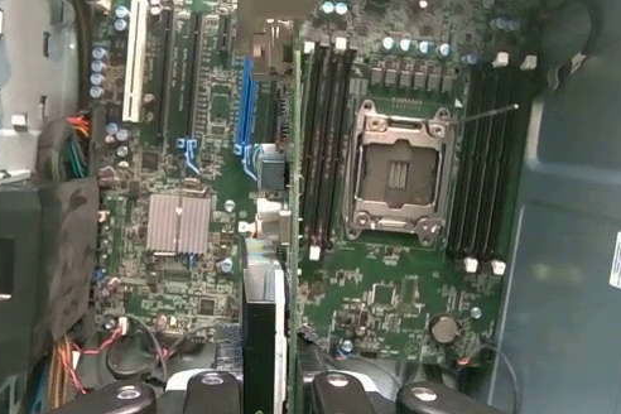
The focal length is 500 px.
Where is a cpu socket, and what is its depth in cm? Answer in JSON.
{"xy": [399, 157], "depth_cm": 36.2}
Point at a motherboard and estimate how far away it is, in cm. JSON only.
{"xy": [408, 87], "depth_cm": 35.9}
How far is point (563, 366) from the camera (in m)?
0.299
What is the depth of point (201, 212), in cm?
36.5
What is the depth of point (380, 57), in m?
0.357
